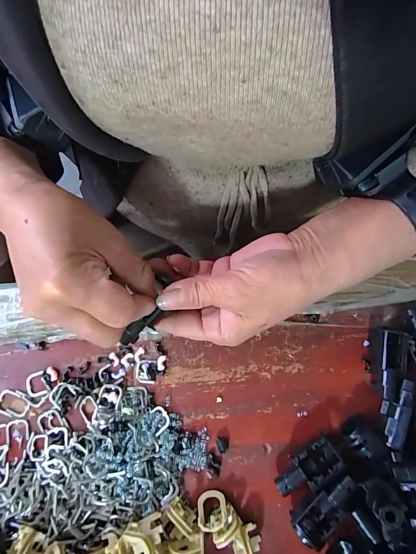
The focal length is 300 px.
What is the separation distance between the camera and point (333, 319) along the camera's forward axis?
0.255 metres

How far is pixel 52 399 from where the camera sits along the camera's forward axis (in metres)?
0.245

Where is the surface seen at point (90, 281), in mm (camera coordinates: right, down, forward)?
(-60, 2, 152)

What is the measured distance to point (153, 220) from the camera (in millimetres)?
317

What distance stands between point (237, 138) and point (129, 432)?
219mm

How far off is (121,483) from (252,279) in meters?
0.181

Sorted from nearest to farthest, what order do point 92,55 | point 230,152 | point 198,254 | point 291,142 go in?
1. point 92,55
2. point 291,142
3. point 230,152
4. point 198,254

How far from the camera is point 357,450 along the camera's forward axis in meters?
0.217

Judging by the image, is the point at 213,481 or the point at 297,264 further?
the point at 213,481

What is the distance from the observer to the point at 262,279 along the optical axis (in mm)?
173

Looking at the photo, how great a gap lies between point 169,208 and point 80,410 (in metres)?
0.190

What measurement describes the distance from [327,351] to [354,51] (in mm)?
209

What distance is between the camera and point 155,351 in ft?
0.833

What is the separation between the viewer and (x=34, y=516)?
8.61 inches

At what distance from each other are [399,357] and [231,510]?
0.175m

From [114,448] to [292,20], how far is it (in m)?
0.273

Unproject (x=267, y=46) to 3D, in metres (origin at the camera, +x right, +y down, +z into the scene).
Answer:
(0.023, -0.090, 0.117)

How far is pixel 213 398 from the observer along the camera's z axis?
24.6 cm

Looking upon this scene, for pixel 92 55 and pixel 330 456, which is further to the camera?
pixel 330 456

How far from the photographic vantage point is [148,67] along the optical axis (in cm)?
13.0

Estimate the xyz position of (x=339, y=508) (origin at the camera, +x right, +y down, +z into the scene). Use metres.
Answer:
(0.094, 0.166, 0.214)

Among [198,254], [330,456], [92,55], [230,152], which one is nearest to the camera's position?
[92,55]

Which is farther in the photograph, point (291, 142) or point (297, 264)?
point (297, 264)
